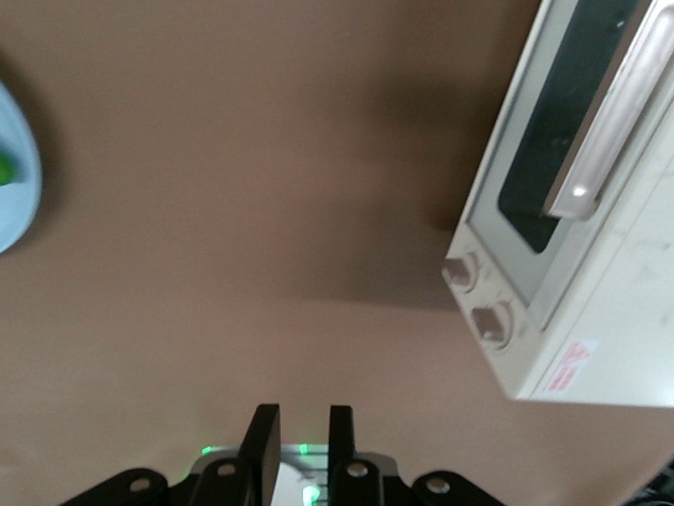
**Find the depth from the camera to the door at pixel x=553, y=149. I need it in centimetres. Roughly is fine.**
35 centimetres

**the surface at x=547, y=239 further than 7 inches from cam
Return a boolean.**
True

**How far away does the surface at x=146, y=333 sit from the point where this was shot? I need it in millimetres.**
519 millimetres

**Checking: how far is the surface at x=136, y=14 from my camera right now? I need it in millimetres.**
359 millimetres

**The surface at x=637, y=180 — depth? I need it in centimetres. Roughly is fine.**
26 centimetres

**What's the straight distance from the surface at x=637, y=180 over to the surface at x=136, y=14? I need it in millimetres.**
359 millimetres

